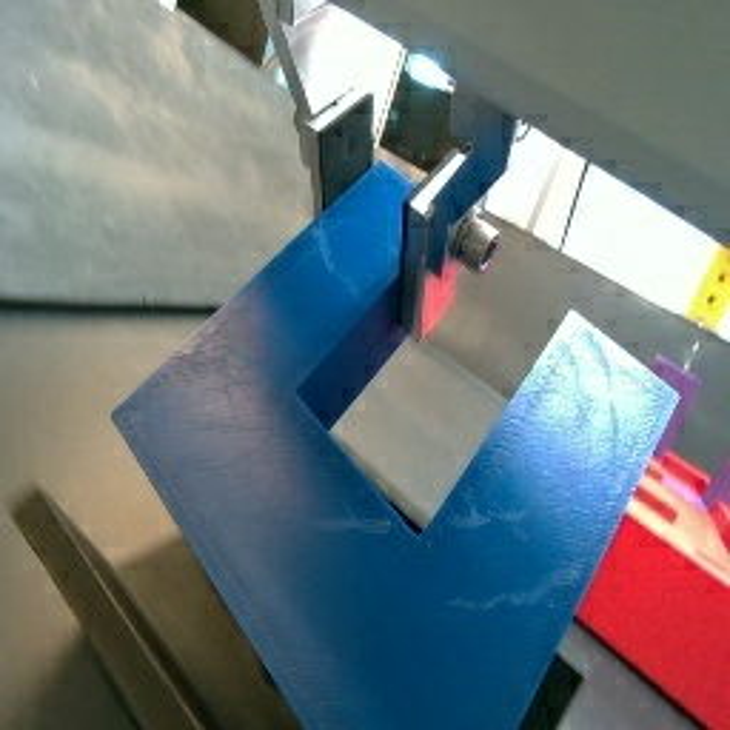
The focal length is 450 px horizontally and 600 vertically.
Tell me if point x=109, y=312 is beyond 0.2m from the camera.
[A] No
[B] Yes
B
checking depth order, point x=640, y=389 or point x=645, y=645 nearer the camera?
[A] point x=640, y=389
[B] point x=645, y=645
A
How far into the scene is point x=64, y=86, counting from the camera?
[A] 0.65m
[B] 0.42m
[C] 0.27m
C
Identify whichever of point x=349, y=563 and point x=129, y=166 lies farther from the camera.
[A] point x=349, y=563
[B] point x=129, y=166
B
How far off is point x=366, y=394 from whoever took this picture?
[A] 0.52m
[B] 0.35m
B
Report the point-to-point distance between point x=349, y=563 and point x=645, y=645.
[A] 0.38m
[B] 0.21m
B
